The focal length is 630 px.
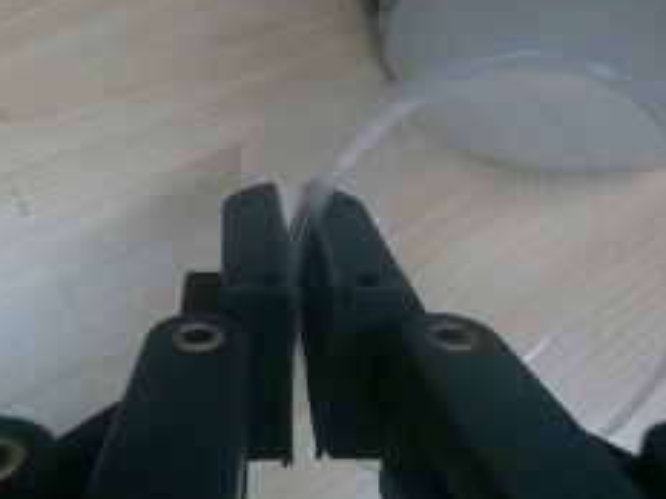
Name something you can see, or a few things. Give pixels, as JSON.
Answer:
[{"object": "clear plastic lid", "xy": [543, 202]}]

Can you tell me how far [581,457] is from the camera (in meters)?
0.060

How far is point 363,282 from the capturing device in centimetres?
8.6

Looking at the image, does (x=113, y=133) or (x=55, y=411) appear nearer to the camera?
(x=55, y=411)

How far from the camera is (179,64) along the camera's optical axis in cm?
23.4

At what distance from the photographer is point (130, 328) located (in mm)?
190

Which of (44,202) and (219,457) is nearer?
(219,457)

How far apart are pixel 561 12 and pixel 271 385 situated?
0.152m

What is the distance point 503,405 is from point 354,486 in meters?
0.135

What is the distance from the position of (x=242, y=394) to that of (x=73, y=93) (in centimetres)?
19.1

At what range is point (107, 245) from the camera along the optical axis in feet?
0.650

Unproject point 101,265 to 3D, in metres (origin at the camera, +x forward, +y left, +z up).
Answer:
(0.195, 0.076, -0.005)

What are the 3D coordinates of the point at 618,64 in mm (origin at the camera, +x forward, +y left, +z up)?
(198, -83, 55)

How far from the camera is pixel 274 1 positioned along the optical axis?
0.257 metres

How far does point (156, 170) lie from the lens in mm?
213

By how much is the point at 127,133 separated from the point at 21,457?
179mm

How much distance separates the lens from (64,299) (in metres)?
0.187

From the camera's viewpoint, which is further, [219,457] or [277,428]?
[277,428]
